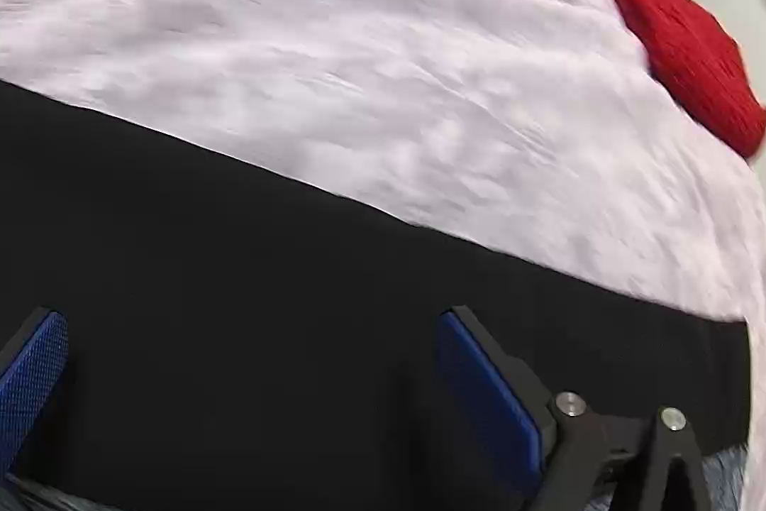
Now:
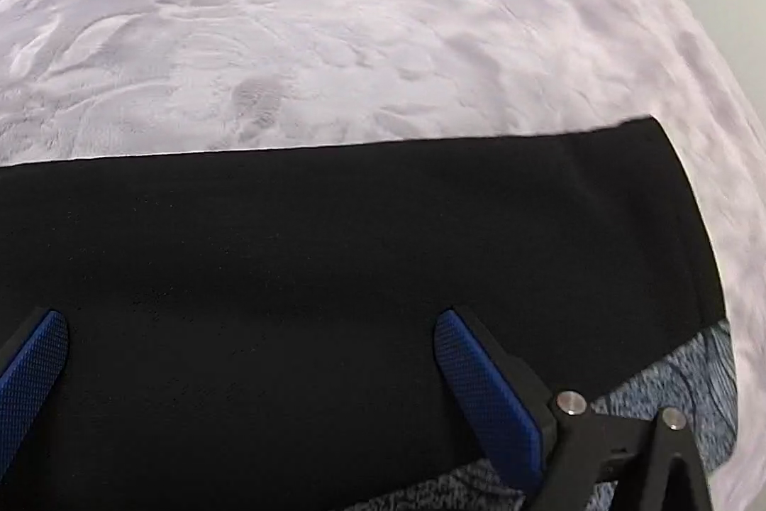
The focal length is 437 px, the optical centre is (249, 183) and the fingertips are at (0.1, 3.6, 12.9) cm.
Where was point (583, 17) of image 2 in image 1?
[716, 235]
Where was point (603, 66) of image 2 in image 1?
[720, 275]
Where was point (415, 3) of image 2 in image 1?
[641, 200]
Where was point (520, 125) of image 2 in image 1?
[681, 306]
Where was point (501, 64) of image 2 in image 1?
[678, 262]
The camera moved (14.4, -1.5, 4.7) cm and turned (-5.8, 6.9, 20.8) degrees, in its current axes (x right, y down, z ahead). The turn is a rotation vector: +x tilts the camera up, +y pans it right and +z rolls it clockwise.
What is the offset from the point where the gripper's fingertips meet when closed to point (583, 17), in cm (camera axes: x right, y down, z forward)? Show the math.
Match in image 1: (716, 235)
Lens distortion: too large to triangulate
Estimated depth ~ 18.1 cm
Right of the camera ~ 19.1 cm
Down from the camera ~ -9.5 cm
Offset = (right, down, depth) - fingertips = (19.1, -9.5, 18.1) - (0.1, 3.6, 12.9) = (19.0, -13.1, 5.2) cm
Between the fingers? no
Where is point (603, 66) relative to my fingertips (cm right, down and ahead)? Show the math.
Match in image 1: (720, 275)
Lens distortion: too large to triangulate
Estimated depth ~ 16.2 cm
Right of the camera ~ 18.1 cm
Down from the camera ~ -6.0 cm
Offset = (right, down, depth) - fingertips = (18.1, -6.0, 16.2) - (0.1, 3.6, 12.9) = (18.0, -9.6, 3.3) cm
Between the fingers? no
